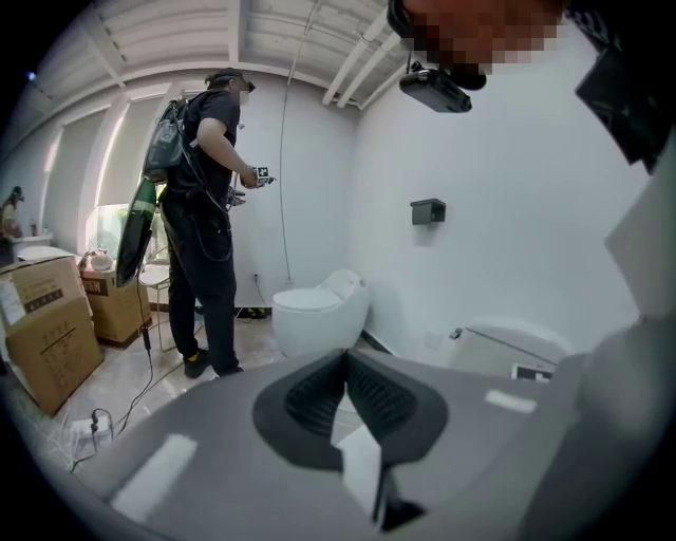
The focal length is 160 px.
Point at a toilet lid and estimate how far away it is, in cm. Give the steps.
Location: (318, 299)
Opposite edges: (274, 300), (340, 300)
Apparent size = 340 - 274 = 66 px
True size: about 42.8 cm
Distance from the camera = focal length * true size / apparent size = 160 * 42.8 / 66 = 103.8 cm
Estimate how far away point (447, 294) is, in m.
0.76
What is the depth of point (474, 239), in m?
0.64
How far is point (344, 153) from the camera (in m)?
1.64
